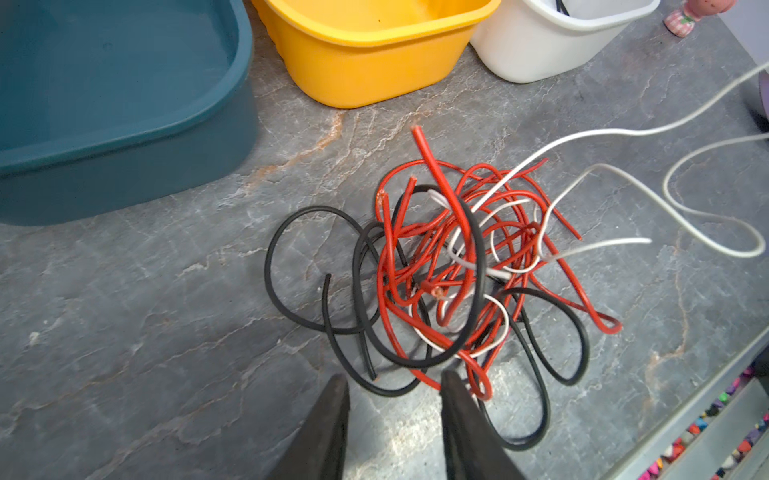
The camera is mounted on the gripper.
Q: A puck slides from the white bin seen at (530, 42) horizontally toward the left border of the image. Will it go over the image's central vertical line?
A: yes
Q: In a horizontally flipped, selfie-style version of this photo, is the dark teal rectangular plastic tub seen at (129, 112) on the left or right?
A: right
